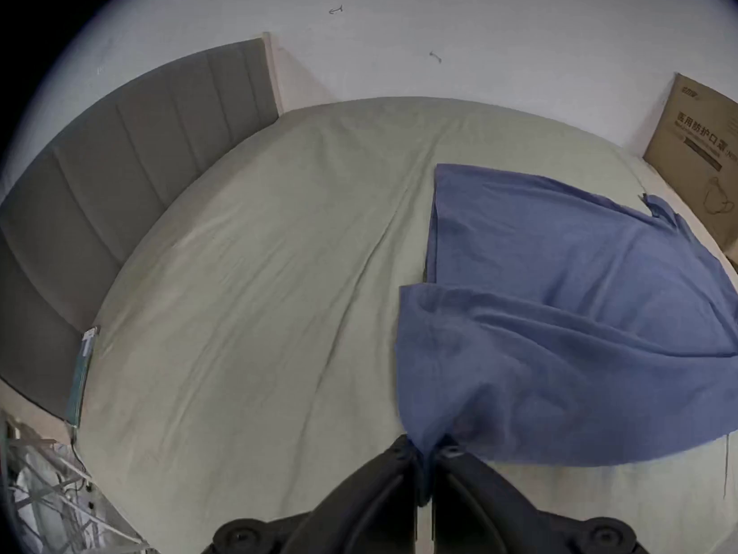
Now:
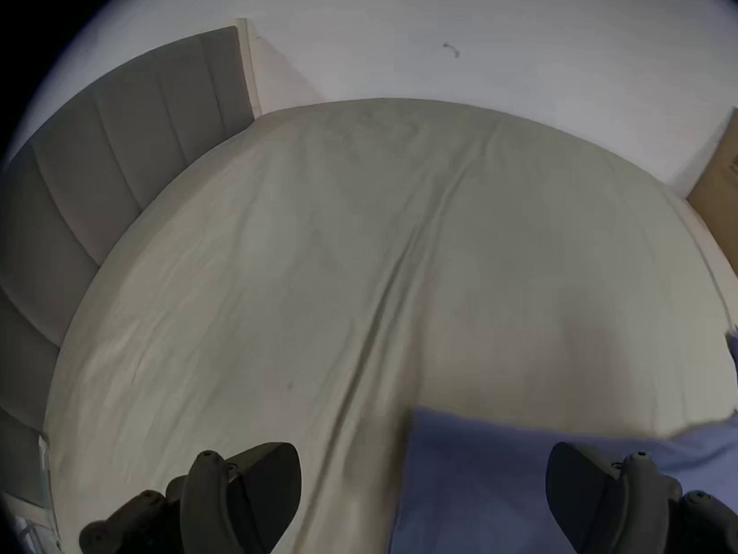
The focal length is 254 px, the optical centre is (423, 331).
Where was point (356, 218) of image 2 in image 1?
[394, 151]
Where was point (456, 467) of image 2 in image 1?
[459, 210]
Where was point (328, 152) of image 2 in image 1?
[362, 128]
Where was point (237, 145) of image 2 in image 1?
[281, 130]
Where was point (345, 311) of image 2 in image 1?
[400, 175]
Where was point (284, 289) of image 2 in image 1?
[365, 172]
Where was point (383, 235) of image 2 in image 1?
[411, 155]
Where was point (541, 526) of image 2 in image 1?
[508, 233]
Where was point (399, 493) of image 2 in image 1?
[435, 216]
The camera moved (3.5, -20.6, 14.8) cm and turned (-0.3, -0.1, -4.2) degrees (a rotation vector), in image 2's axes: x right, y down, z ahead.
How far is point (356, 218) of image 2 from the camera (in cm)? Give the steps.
Match in image 1: (394, 151)
Lens distortion: too large to triangulate
Depth by eye: about 20.6 cm
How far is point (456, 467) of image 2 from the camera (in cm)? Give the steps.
Match in image 1: (459, 210)
Lens distortion: too large to triangulate
Depth by eye: about 11.8 cm
